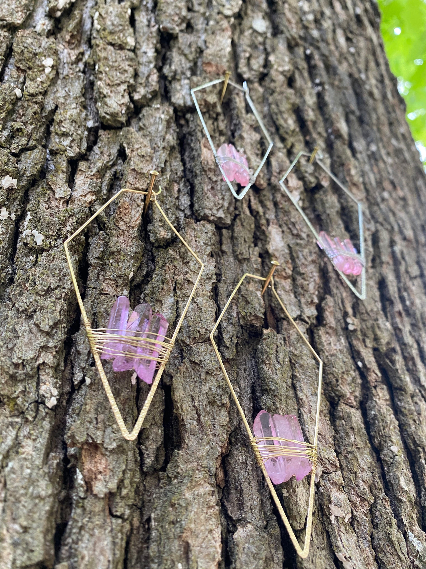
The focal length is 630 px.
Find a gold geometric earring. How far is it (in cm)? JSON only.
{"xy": [271, 427], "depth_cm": 15.3}
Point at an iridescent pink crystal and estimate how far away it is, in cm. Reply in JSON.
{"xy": [281, 432], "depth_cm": 15.4}
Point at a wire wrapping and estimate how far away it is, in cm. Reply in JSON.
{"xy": [130, 342], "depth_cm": 14.6}
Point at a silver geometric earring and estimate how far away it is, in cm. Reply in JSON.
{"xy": [336, 249], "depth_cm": 20.4}
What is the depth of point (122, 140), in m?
0.185
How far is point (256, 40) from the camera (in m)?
0.238
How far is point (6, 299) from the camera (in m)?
0.153
